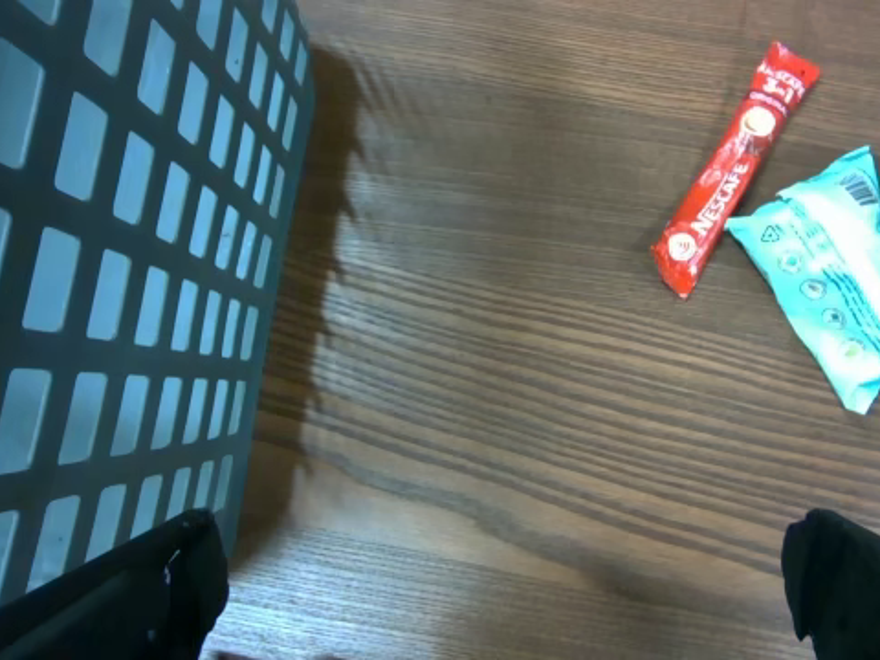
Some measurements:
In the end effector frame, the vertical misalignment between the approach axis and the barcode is 0.7 centimetres up.
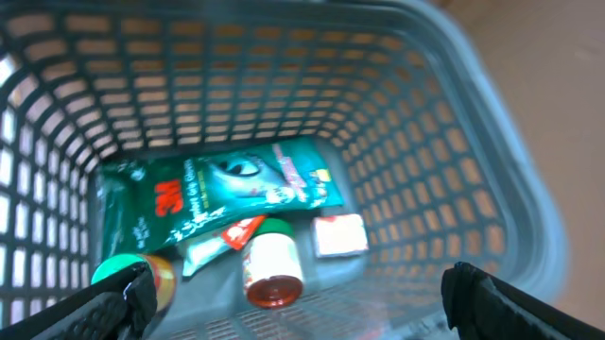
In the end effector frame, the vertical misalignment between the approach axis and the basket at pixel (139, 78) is 2.2 centimetres up.
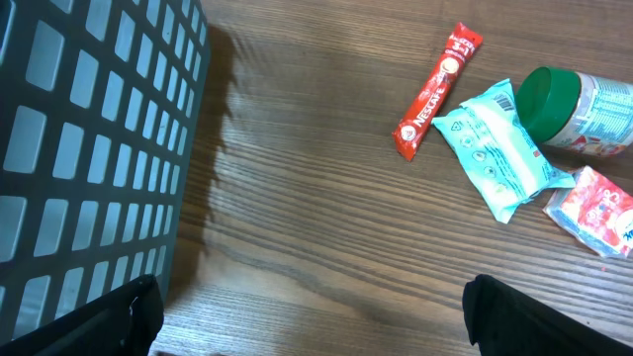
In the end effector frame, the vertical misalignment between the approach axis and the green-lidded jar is 1.0 centimetres up.
